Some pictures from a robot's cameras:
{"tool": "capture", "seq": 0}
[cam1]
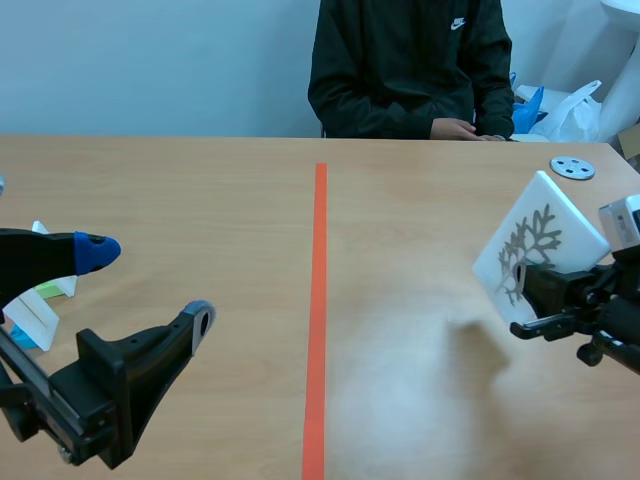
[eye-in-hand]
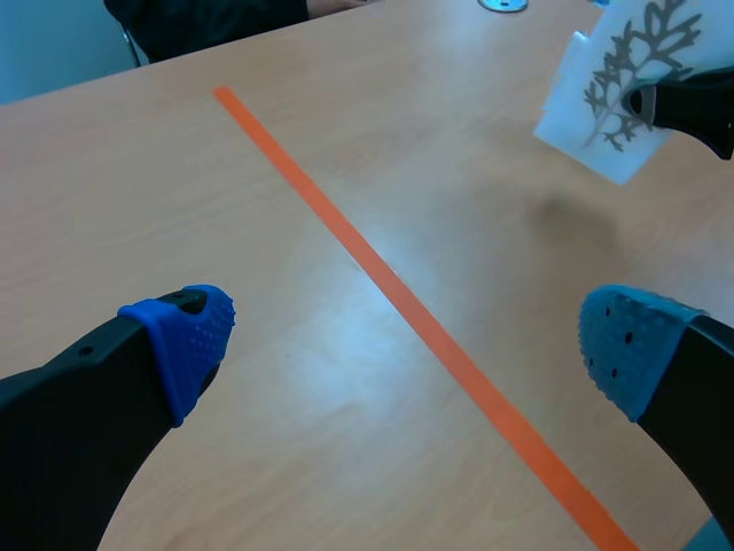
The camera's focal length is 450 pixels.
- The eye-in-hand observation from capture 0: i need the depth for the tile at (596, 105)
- 34.6 centimetres.
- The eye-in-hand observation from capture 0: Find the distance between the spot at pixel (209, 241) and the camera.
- 37.8 centimetres.
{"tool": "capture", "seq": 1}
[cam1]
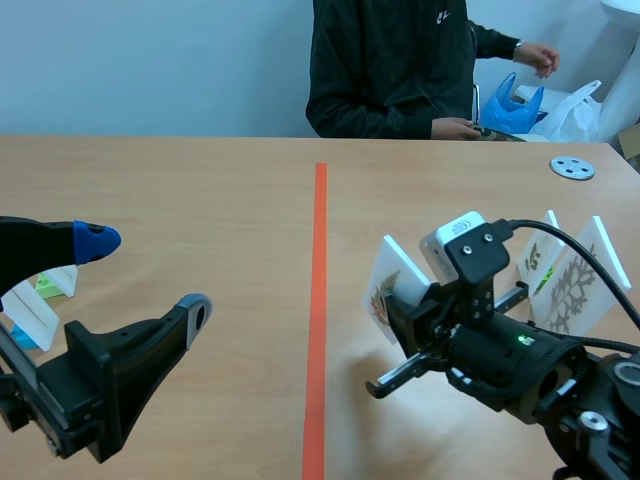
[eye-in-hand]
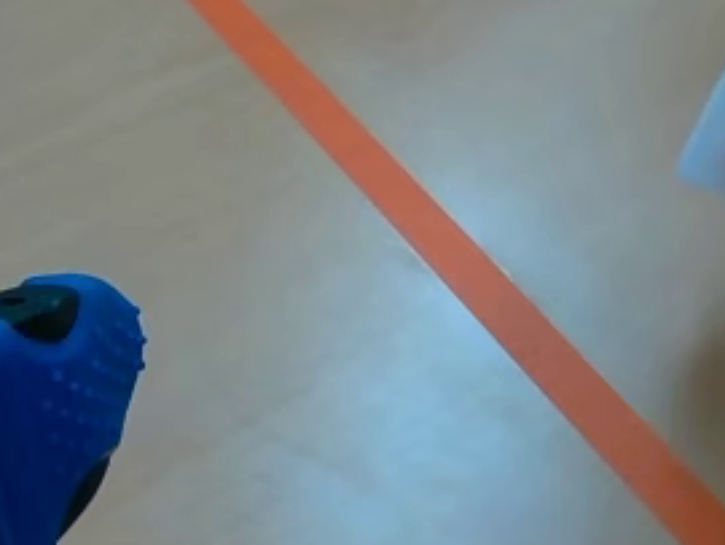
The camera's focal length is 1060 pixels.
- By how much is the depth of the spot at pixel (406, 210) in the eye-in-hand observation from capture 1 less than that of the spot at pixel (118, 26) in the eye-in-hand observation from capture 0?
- 52.1 centimetres.
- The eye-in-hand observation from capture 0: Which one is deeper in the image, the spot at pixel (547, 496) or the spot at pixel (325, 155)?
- The spot at pixel (325, 155).
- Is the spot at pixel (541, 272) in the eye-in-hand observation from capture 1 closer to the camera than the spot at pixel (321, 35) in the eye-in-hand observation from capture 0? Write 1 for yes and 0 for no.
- 1
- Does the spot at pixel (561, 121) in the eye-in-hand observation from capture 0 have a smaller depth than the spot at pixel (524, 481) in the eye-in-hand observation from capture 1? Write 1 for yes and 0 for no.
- 0
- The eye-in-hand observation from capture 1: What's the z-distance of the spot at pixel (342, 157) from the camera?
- 40.1 centimetres.
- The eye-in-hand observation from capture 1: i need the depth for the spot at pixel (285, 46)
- 43.5 centimetres.
